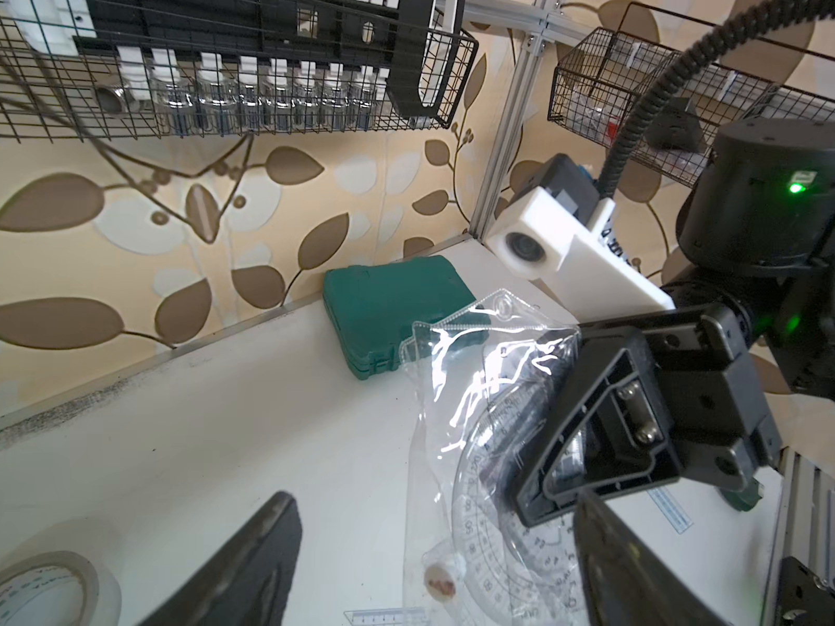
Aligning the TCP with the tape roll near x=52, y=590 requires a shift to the left.
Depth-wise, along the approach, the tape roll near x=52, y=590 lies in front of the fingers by 108 mm.
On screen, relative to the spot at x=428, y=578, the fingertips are higher.
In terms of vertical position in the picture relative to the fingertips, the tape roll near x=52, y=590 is further down.
